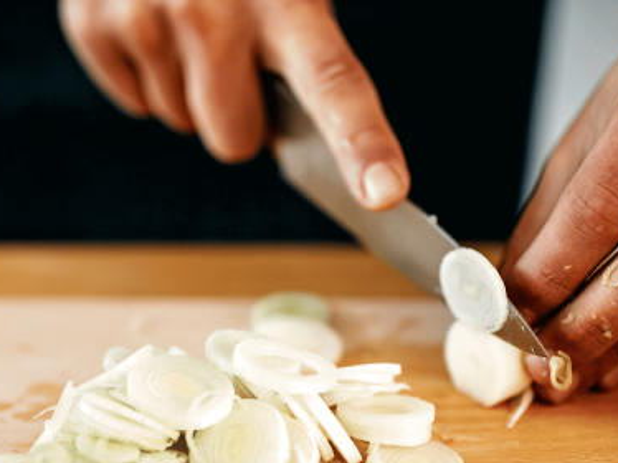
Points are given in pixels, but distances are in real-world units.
| the spot at pixel <494, 374> ↔ the spot at pixel <250, 361> distance | 8.4 centimeters |
| the spot at pixel <38, 346> ↔ the knife near <372, 227> distance | 13.6 centimeters |
| distance from camera to the spot at pixel <250, 361> | 31.6 centimeters |
| estimated depth of the knife near <372, 227> | 40.1 centimeters |
| the spot at pixel <494, 374> range from camera | 34.5 centimeters |
| camera-to-spot at pixel <38, 346> distance | 39.6 centimeters |
